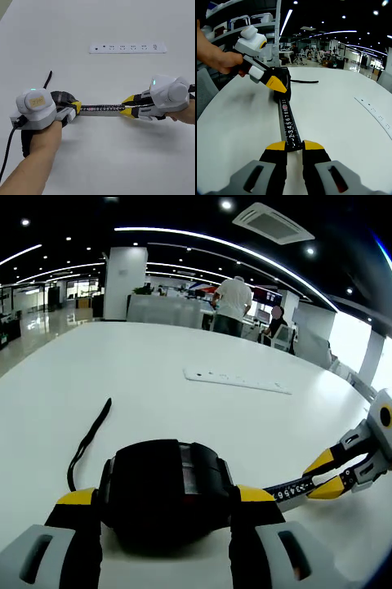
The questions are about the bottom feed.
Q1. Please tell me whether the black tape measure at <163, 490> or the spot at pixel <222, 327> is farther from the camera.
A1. The spot at pixel <222, 327>.

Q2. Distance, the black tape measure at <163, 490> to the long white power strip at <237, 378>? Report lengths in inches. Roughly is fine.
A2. 15 inches.

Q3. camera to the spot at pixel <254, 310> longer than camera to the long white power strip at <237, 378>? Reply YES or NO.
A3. YES.

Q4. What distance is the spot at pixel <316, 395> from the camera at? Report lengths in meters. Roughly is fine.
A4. 0.49 meters.

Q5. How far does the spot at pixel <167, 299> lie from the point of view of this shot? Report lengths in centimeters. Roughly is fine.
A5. 94 centimeters.

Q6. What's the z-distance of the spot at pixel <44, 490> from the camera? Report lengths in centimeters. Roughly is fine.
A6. 10 centimeters.

